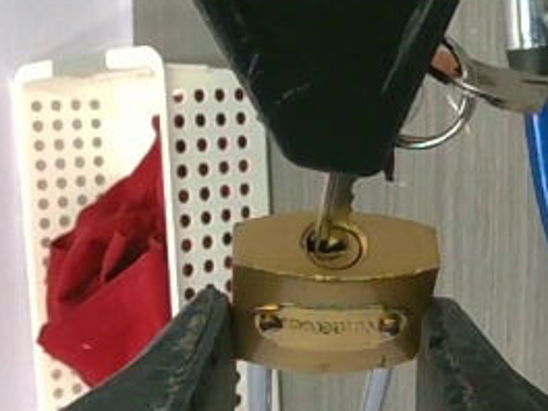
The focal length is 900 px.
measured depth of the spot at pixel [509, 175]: 17.2 in
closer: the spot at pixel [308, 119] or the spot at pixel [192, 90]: The spot at pixel [308, 119]
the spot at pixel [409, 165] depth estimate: 19.3 in
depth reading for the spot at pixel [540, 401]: 3.8 in
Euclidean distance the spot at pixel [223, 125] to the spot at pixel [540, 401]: 18.6 in
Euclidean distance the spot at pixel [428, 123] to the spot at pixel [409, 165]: 1.1 in
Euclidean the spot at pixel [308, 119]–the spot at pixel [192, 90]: 17.5 in
